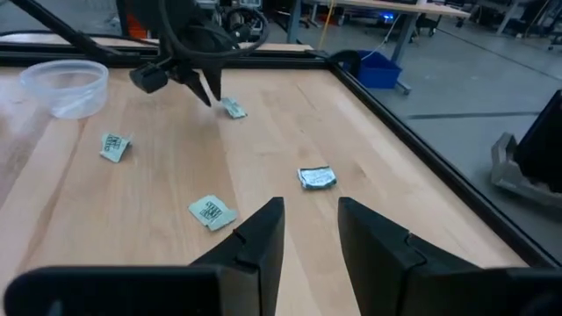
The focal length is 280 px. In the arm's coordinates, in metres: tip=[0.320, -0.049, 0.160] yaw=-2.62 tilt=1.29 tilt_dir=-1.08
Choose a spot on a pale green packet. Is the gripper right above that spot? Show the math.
Pale green packet: pixel (209, 210)
Going straight down, the gripper lands: below the image
Gap right in the image ≈ -0.074 m
Gap up in the image ≈ 0.142 m
Image right, in the arm's axes = (cos(yaw), sin(yaw)) = (cos(-2.62), sin(-2.62)) = (-0.867, -0.498)
Image up, in the arm's axes = (-sin(yaw), cos(yaw)) = (0.498, -0.867)
Move = gap right × image right + gap up × image up = -0.074 × (-0.867, -0.498) + 0.142 × (0.498, -0.867) = (0.135, -0.086) m
Target = tip + move = (0.320, -0.049) + (0.135, -0.086) = (0.455, -0.135) m
Distance to move = √(0.135² + (-0.086)²) = 0.160 m
Lined up (within 0.02 m)? 0.160 ≥ 0.02, so no
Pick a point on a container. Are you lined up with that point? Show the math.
Container: pixel (79, 100)
Going straight down, the gripper lands: below the image
Gap right in the image ≈ -0.293 m
Gap up in the image ≈ 0.301 m
Image right, in the arm's axes = (cos(yaw), sin(yaw)) = (cos(-2.62), sin(-2.62)) = (-0.867, -0.498)
Image up, in the arm's axes = (-sin(yaw), cos(yaw)) = (0.498, -0.867)
Move = gap right × image right + gap up × image up = -0.293 × (-0.867, -0.498) + 0.301 × (0.498, -0.867) = (0.404, -0.115) m
Target = tip + move = (0.320, -0.049) + (0.404, -0.115) = (0.724, -0.164) m
Distance to move = √(0.404² + (-0.115)²) = 0.420 m
Lined up (within 0.02 m)? 0.420 ≥ 0.02, so no
